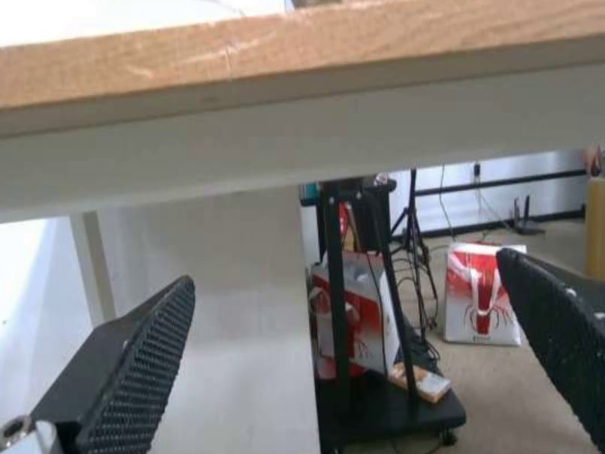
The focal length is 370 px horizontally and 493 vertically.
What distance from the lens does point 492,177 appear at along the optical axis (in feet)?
9.57

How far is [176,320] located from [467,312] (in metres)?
1.53

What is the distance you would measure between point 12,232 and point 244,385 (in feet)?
1.93

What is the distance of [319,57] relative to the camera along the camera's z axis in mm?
170

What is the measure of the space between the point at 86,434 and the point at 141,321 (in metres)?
0.03

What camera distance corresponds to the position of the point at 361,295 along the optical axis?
106.5 cm

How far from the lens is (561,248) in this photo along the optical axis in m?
2.38

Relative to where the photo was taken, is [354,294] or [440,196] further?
[440,196]

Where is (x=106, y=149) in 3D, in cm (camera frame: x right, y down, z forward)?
(-13.6, -4.0, 25.9)

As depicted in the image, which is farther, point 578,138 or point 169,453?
point 169,453

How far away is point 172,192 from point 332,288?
2.542 ft

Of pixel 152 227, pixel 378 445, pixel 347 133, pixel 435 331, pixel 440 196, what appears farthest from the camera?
pixel 440 196

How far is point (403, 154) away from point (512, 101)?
0.08 m

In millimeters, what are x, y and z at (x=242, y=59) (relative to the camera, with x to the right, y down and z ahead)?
(-27, -57, 170)

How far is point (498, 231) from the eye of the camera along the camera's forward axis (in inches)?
114.49

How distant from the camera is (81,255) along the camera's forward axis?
2.428ft

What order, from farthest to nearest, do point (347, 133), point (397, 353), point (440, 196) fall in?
point (440, 196)
point (397, 353)
point (347, 133)

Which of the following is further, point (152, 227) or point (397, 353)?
point (397, 353)

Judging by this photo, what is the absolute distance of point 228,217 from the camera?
0.84 m

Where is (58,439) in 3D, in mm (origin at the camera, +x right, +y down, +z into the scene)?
(-44, 29, 66)

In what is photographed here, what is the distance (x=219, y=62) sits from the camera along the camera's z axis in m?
0.17

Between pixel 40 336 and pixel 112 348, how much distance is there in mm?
1007

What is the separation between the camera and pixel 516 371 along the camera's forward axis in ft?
4.19
